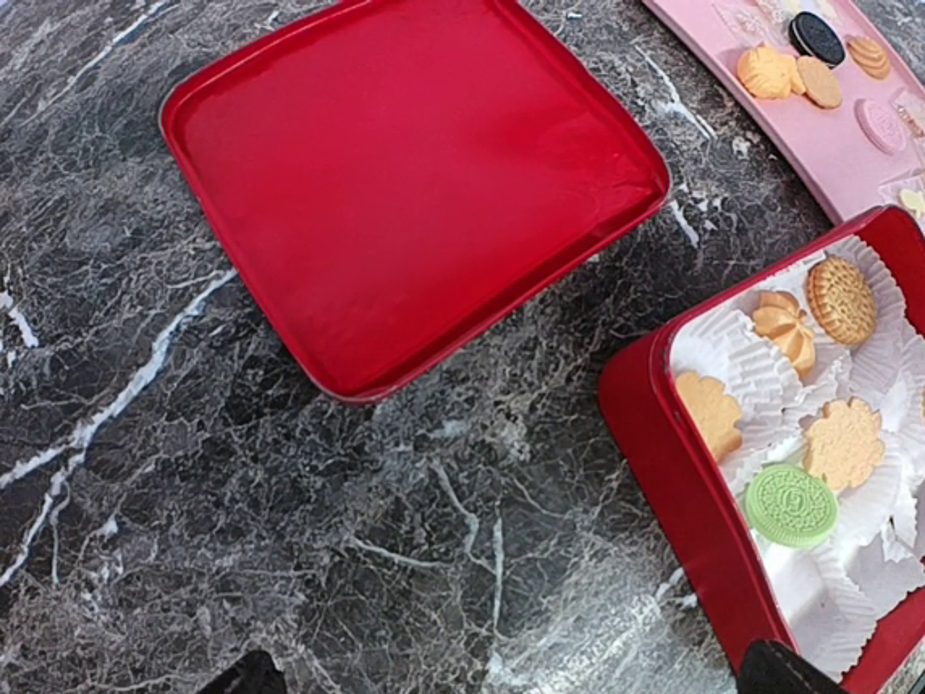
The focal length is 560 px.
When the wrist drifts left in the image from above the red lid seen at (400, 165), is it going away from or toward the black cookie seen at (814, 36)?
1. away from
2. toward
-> 1
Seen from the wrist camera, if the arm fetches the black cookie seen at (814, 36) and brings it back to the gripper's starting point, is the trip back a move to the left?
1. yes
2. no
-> 1
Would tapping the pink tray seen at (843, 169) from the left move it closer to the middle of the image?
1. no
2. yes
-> 1
